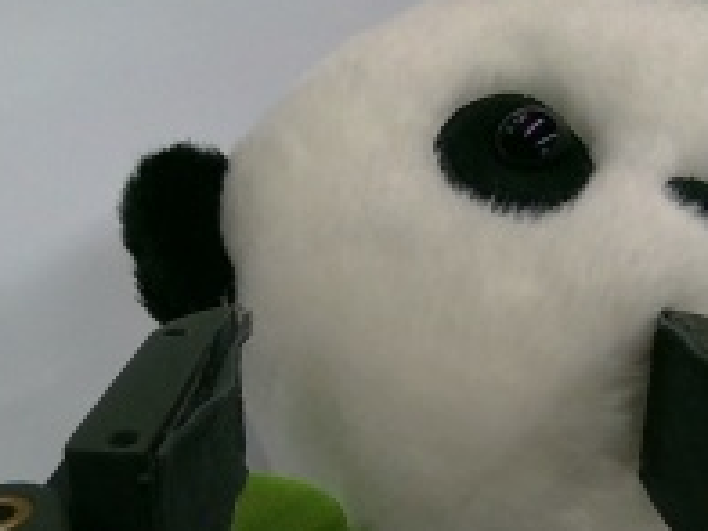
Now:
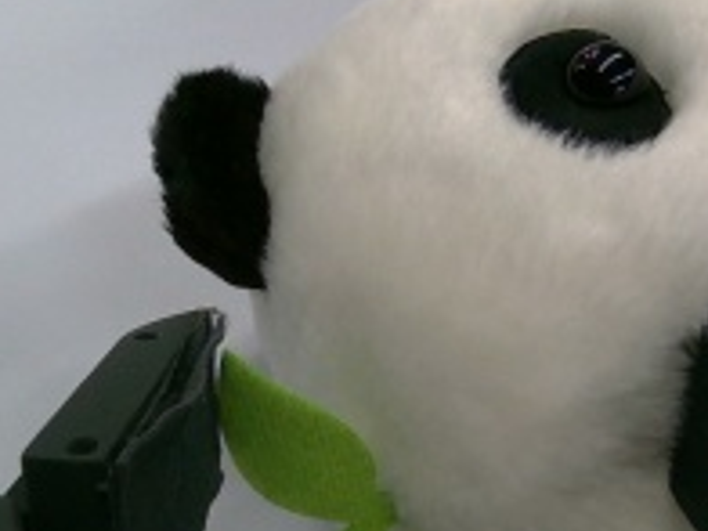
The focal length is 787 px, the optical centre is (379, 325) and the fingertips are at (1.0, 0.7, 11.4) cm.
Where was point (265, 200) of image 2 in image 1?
[229, 270]
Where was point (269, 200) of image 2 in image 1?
[233, 270]
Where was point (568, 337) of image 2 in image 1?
[505, 388]
